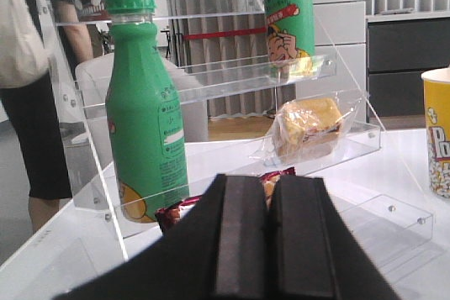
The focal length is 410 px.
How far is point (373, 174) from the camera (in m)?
0.70
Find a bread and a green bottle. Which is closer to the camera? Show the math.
Bread: pixel (307, 124), depth ≈ 46.4 cm
Green bottle: pixel (143, 99), depth ≈ 35.7 cm
Depths: 35.7 < 46.4
Closer to the camera: green bottle
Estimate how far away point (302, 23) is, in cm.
53.8
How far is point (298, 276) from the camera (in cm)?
7.3
